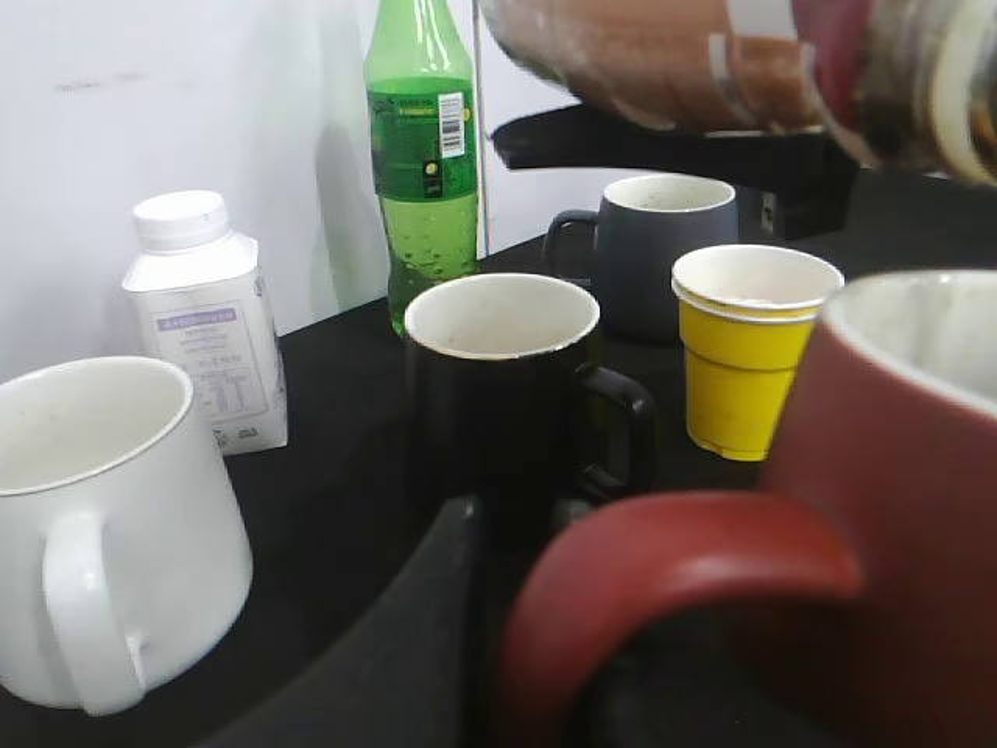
Against the black mug at 510,429, is the white mug at 126,561 positioned right or left in this shot? Format: JSON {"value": "left"}
Which side of the green bottle is the grey mug at 651,218 on in the image, left or right? Format: JSON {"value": "right"}
The grey mug at 651,218 is fixed. To meet it, should the black mug at 510,429 go farther from the camera or closer to the camera? Reply with one of those two words. Format: JSON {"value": "farther"}
